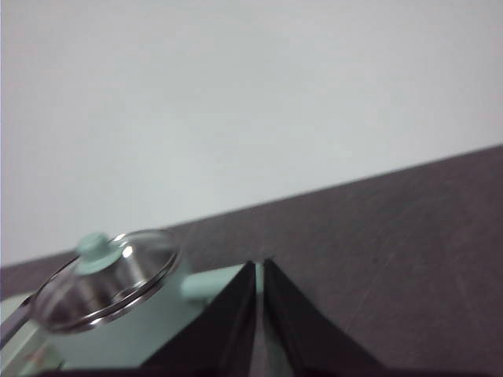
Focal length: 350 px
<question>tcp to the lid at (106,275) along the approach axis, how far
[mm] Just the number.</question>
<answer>185</answer>
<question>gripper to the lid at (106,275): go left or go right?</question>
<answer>left</answer>
